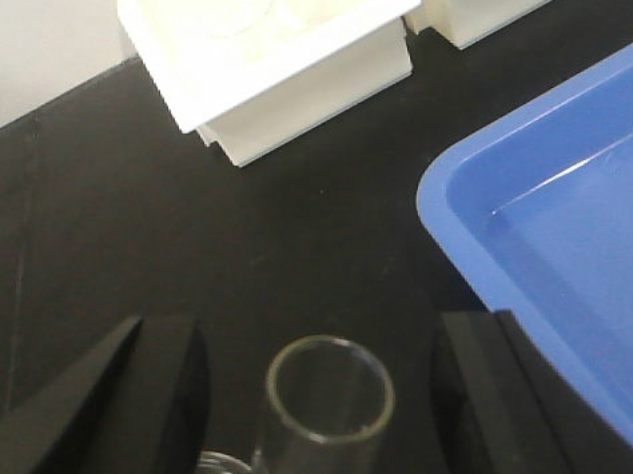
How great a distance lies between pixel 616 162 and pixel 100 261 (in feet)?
0.95

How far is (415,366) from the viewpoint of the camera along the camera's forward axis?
268 millimetres

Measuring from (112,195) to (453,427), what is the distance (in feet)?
1.28

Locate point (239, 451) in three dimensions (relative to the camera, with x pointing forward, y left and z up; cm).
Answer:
(27.4, 3.1, -8.7)

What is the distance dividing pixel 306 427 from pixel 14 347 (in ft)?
1.07

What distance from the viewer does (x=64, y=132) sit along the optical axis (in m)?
0.55

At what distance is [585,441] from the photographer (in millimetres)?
82

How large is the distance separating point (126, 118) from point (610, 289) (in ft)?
1.29

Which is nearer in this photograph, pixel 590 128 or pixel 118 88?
pixel 590 128

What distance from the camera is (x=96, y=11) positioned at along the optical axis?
57.4cm

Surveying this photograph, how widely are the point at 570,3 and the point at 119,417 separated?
1.264 ft

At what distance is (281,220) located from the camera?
0.36 metres

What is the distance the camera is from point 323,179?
370mm

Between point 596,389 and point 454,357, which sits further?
point 596,389

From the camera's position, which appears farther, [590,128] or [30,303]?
[30,303]

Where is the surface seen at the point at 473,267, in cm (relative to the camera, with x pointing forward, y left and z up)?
(24.8, -5.9, -1.1)

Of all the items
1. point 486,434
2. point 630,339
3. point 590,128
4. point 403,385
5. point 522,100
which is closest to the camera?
point 486,434

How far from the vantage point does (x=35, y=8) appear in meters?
0.56

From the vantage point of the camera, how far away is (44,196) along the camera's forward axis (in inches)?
19.19

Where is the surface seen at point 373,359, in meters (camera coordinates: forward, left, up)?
(0.107, -0.009, -0.020)

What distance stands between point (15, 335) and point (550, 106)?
314 millimetres

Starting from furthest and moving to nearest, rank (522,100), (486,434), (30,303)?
(30,303) → (522,100) → (486,434)

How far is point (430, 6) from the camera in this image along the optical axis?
0.40 meters
